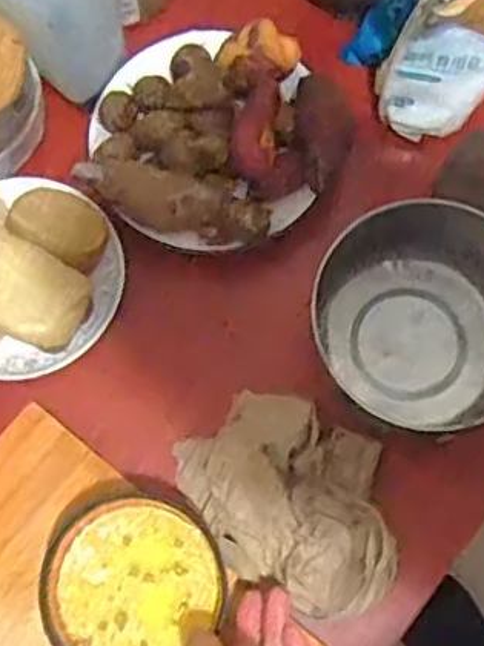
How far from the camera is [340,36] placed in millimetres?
803

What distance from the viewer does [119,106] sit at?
0.74 metres

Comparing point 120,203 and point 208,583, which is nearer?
point 208,583

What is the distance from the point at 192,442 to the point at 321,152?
0.815ft

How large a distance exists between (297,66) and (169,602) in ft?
1.44

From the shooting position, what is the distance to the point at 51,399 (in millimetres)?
713

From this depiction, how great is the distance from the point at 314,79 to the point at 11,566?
1.489 ft

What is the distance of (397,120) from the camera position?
756 millimetres

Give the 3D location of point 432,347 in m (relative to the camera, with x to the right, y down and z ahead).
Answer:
(0.151, 0.019, 0.710)

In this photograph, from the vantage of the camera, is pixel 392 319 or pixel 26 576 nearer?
pixel 26 576

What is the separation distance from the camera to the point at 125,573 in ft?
2.01

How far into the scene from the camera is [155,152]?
29.57 inches

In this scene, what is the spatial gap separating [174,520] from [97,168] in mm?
282

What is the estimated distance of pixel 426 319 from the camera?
0.71 m

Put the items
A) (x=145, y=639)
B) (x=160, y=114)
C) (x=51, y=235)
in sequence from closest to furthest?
1. (x=145, y=639)
2. (x=51, y=235)
3. (x=160, y=114)

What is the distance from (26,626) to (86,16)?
47.6 centimetres

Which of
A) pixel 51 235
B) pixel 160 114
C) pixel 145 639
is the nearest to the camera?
pixel 145 639

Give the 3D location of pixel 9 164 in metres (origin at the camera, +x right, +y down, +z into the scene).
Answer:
(-0.197, -0.134, 0.743)

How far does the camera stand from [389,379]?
707mm

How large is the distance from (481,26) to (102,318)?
368 millimetres

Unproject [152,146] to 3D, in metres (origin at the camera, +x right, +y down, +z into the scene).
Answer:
(-0.076, -0.150, 0.751)

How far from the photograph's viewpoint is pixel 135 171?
2.296 ft

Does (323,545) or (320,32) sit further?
(320,32)
